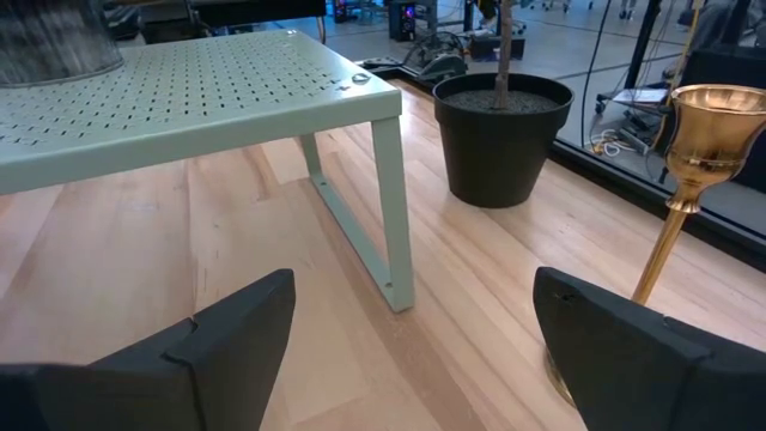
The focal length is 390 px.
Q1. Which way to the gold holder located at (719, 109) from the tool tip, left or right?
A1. right

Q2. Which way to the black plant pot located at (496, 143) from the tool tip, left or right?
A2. right

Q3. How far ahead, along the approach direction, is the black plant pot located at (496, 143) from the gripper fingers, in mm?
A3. 220 millimeters

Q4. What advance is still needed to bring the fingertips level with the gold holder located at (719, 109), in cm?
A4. 3.5 centimeters

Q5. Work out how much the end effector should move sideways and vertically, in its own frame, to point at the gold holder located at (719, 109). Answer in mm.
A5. right: 101 millimeters and up: 45 millimeters

